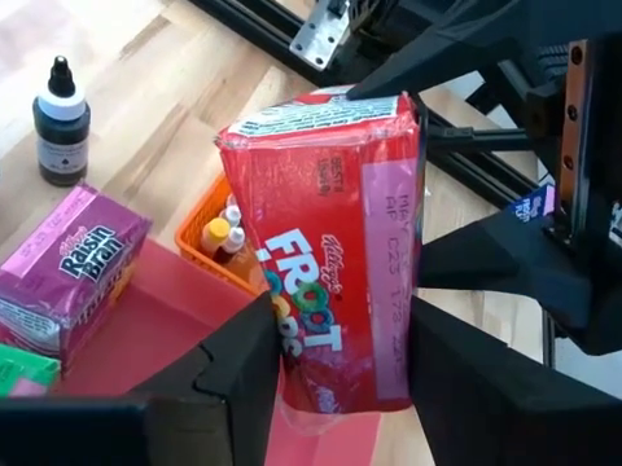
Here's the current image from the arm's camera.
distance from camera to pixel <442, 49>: 12.5 centimeters
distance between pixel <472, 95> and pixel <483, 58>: 66.7 centimeters
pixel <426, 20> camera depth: 42.5 centimeters
